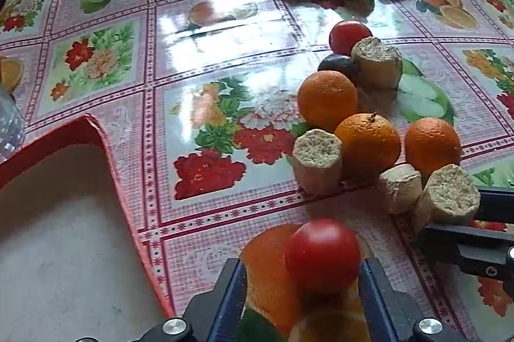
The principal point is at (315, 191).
- The camera defines the axes x right, y down, z forward. What's the position of the dark plum relative to it in cm?
= (2.4, -7.5, 19.1)
